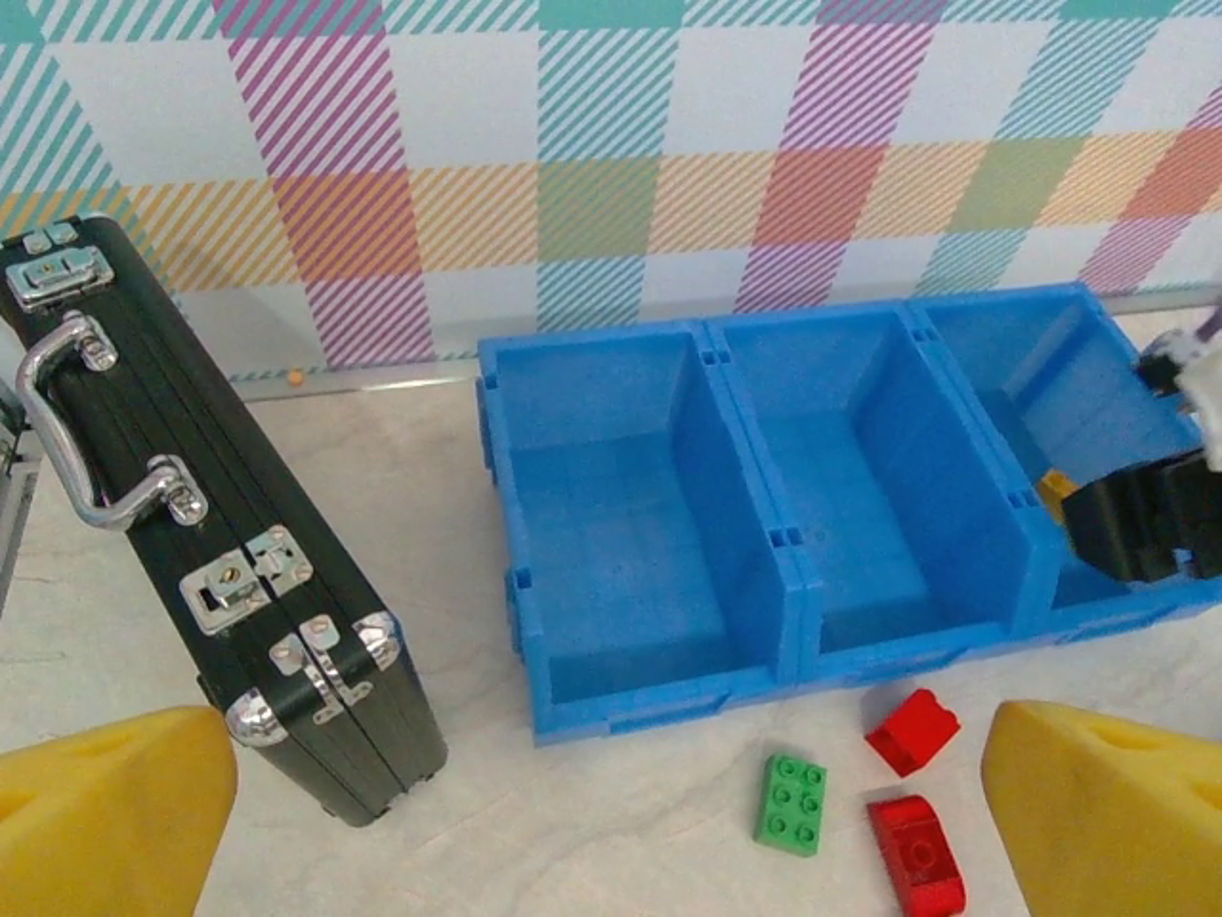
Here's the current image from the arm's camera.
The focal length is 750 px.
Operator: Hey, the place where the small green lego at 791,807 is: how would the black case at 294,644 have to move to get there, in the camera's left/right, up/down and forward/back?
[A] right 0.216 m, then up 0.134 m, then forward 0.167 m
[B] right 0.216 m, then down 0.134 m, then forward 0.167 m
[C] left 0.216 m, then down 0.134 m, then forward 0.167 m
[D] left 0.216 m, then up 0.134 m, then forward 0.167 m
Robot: [B]
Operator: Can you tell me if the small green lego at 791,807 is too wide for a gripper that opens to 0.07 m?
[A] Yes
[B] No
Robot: [B]
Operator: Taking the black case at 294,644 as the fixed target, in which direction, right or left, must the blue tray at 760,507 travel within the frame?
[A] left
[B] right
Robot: [A]
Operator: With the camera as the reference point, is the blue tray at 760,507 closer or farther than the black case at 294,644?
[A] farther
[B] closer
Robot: [A]
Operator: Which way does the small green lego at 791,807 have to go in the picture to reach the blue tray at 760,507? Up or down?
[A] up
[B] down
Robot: [A]
